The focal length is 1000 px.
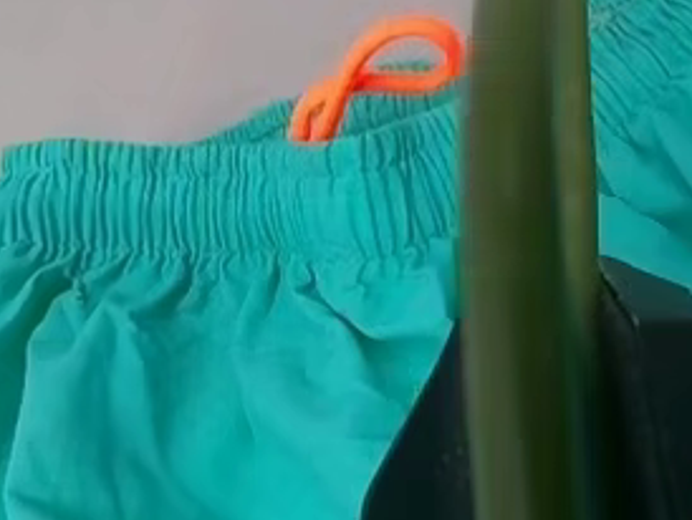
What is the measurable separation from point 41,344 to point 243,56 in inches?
4.36

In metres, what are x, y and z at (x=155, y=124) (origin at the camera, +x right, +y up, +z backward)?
(-0.057, 0.041, -0.302)

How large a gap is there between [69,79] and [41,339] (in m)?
0.133

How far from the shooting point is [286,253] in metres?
0.220

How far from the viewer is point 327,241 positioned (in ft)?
0.691

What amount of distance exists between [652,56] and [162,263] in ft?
0.392

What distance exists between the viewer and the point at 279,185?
0.708 ft

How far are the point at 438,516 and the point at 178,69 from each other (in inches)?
10.21

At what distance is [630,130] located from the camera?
0.198 metres

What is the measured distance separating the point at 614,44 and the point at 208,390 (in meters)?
0.116

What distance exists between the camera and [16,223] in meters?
0.233

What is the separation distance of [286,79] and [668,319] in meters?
0.219

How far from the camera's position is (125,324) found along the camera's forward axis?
22.4cm

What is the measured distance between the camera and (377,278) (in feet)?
0.663

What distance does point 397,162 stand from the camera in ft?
0.662

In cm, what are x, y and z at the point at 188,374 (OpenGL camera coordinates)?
(-3.4, -2.5, -22.3)

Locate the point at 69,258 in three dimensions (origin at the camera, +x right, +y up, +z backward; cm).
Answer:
(-6.3, 0.0, -23.4)

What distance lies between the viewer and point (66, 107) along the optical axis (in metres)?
0.328
